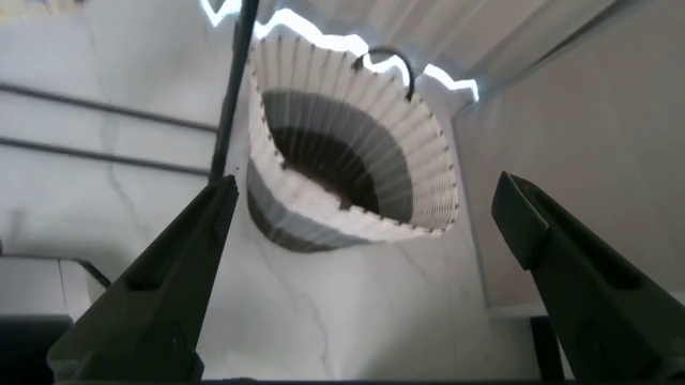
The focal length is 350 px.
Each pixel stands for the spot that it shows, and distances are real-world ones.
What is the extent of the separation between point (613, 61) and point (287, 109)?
929 mm

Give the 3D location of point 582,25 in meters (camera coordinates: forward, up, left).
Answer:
(1.164, 0.566, -0.825)

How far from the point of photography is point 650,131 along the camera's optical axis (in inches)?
34.42

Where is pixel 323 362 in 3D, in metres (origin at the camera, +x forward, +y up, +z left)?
(0.923, -0.457, 0.044)

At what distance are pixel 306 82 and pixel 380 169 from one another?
30.3 centimetres

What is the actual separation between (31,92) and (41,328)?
2.057ft

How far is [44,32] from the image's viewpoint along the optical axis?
90.6 cm

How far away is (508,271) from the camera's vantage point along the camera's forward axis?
45.10 inches

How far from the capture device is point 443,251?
3.938 feet

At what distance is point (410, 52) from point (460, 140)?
40.6cm

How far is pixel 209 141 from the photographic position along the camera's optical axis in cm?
99.7

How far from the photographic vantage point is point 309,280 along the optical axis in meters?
0.98

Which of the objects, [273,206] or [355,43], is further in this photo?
[355,43]

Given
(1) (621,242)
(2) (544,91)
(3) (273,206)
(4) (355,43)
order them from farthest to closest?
1. (4) (355,43)
2. (2) (544,91)
3. (1) (621,242)
4. (3) (273,206)

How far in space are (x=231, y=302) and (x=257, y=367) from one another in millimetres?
173

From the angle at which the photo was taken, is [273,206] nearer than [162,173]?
Yes

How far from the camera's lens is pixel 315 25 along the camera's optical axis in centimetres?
127.7

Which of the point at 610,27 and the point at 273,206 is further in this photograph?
the point at 610,27

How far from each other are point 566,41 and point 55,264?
1.58 meters

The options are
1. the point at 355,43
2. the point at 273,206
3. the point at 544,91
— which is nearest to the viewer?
the point at 273,206

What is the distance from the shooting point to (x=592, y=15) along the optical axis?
3.705 ft

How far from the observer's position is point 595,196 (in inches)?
37.72

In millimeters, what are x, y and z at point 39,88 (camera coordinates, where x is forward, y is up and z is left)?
(860, 260, 757)
